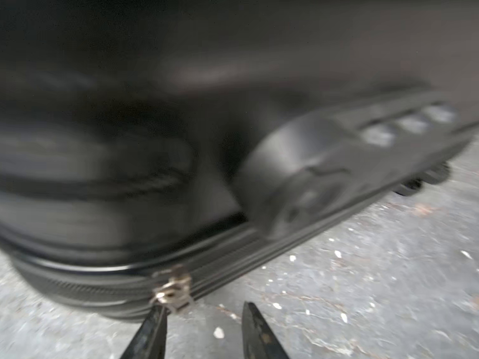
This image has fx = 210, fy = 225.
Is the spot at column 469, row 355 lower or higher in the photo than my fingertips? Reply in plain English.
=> The spot at column 469, row 355 is lower in the photo.
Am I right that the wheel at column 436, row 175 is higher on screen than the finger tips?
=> Yes.
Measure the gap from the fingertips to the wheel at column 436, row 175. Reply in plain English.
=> 37.5 cm, roughly.
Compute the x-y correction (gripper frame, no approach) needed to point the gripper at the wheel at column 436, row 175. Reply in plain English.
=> Shift 31.0 cm to the right and 2.6 cm down.
